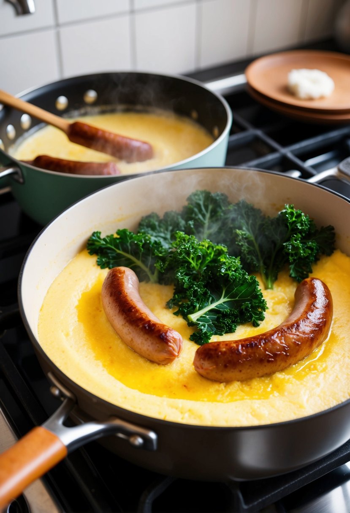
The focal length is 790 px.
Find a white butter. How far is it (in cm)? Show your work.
Pixel: (310, 83)
Opposite edges: (288, 81), (333, 87)
Size in pixels = √((333 − 288)² + (87 − 81)²) = 45 px
Real size ≈ 6.1 cm
Depth = focal length × real size ÷ size in pixels = 790 × 6.1 ÷ 45 = 107.1 cm
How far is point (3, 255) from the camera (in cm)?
88.1
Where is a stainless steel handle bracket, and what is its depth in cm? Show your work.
Pixel: (93, 425)
Opposite edges: (55, 412), (156, 446)
Size in pixels = √((156 − 55)² + (446 − 412)²) = 107 px
Real size ≈ 7.9 cm
Depth = focal length × real size ÷ size in pixels = 790 × 7.9 ÷ 107 = 58.3 cm
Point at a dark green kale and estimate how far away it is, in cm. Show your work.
Pixel: (211, 288)
Opposite edges: (173, 244), (253, 325)
Size in pixels = √((253 − 173)² + (325 − 244)²) = 114 px
Real size ≈ 10.7 cm
Depth = focal length × real size ÷ size in pixels = 790 × 10.7 ÷ 114 = 74.1 cm
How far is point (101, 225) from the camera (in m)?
0.824
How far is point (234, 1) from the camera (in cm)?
116.7
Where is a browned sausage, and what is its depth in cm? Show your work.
Pixel: (272, 340)
Opposite edges: (204, 377), (332, 305)
Size in pixels = √((332 − 204)² + (377 − 305)²) = 147 px
Real size ≈ 12.2 cm
Depth = focal length × real size ÷ size in pixels = 790 × 12.2 ÷ 147 = 65.6 cm
